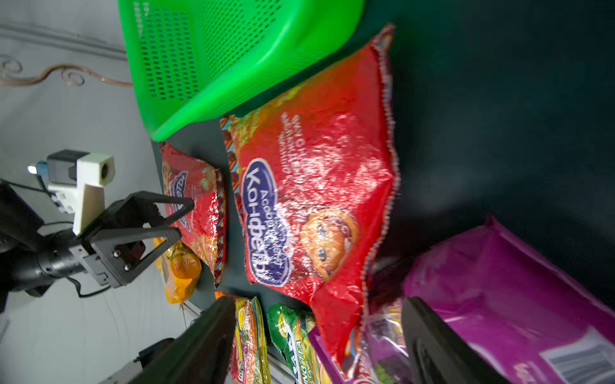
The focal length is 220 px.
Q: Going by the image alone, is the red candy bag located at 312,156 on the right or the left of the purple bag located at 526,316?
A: left
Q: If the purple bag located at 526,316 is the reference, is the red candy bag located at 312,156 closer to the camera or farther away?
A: farther
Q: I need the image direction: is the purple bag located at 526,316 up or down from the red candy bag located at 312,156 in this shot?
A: down
